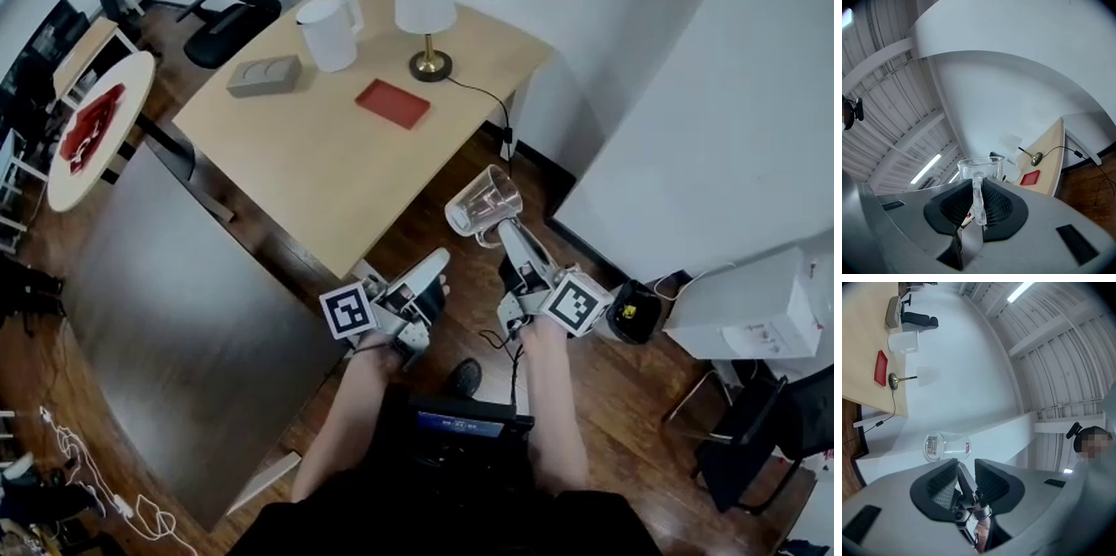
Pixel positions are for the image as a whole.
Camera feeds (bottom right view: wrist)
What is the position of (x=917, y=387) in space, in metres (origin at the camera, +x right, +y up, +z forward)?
(-0.764, 0.400, 0.802)

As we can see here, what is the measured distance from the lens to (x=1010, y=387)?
5.528ft

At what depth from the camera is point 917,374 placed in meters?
0.45

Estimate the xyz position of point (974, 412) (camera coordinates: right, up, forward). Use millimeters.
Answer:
(-58, 91, 1199)

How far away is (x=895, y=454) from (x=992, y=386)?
1643mm

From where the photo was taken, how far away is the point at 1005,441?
44.64 inches

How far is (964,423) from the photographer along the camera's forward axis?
110.0 cm

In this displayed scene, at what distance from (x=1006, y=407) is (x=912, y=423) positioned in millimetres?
1562

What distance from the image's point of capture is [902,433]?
0.68 m

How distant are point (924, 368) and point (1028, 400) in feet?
6.85

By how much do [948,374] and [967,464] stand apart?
120.4 cm

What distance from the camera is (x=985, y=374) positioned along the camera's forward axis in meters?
1.37

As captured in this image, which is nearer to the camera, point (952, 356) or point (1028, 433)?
point (952, 356)

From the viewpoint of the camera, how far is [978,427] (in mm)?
1205

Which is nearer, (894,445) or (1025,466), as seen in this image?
(894,445)

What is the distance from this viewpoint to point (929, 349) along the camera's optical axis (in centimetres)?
88.0

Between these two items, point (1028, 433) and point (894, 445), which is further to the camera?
point (1028, 433)

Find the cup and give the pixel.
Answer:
[947, 445]
